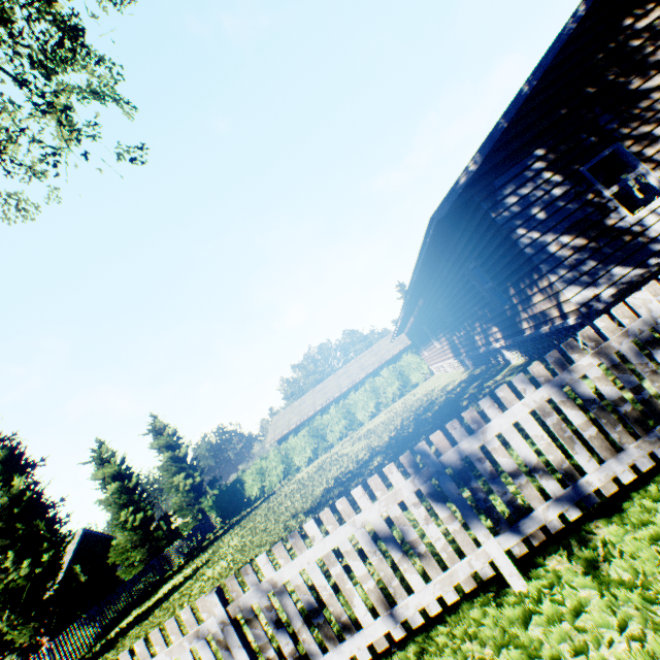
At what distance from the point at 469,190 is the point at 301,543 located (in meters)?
7.63

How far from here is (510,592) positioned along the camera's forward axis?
9.50 feet

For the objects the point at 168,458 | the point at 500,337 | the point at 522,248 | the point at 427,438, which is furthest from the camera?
the point at 168,458

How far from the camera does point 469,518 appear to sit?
2.94 metres

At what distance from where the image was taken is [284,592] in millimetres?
3148

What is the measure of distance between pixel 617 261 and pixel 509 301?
249cm

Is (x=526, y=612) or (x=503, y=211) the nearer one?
(x=526, y=612)

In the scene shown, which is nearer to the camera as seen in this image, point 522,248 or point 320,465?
point 522,248

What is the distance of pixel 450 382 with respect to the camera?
17.3m

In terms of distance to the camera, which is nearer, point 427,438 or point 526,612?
point 526,612

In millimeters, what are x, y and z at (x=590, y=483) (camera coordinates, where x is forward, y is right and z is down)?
(2893, 2282, 1342)

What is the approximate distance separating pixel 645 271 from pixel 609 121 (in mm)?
3543

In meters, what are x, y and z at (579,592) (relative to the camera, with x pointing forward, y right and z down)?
(2.53, 1.91, 2.01)

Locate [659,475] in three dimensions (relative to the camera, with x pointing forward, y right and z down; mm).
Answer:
(2988, 2984, 1321)

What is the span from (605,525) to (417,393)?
19781 millimetres

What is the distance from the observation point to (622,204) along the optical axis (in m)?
15.5

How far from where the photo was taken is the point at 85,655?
1388 centimetres

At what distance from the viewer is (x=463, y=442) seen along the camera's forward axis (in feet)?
10.1

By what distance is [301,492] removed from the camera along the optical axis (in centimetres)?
1581

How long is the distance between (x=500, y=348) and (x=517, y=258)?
500 cm

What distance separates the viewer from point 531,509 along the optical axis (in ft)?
12.3

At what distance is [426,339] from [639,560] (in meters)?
19.2

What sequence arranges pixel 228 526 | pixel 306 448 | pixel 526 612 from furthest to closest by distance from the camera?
1. pixel 306 448
2. pixel 228 526
3. pixel 526 612
